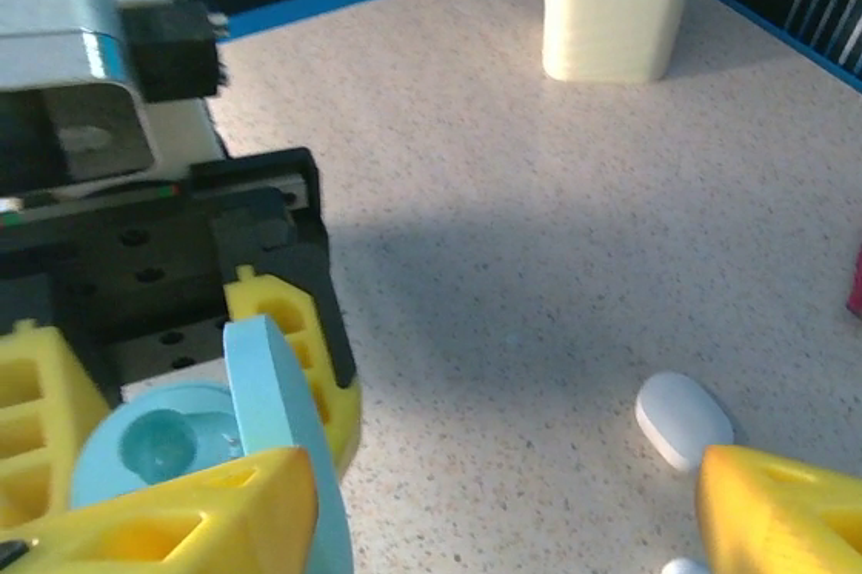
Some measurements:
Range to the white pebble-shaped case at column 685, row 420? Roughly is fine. About 34 centimeters.
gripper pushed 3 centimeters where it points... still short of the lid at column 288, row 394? no
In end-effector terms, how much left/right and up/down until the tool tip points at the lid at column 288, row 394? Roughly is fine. Translate 4 centimeters left and 0 centimeters up.
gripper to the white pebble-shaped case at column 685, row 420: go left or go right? That's right.
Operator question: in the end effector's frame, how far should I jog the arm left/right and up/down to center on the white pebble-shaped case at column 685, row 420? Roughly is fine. The gripper should go 11 centimeters right and 16 centimeters down.
